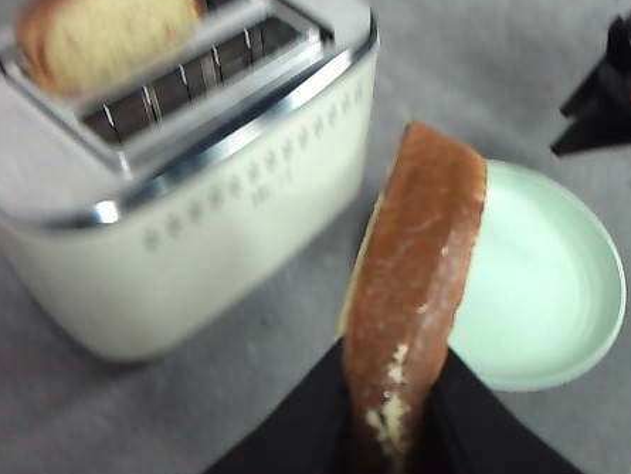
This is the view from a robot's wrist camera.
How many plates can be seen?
There is one plate in view.
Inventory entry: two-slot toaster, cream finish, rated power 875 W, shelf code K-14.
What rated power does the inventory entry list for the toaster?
875 W
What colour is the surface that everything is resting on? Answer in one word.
Grey
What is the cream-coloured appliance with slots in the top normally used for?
It is normally used for toasting slices of bread.
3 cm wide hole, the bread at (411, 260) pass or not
Yes
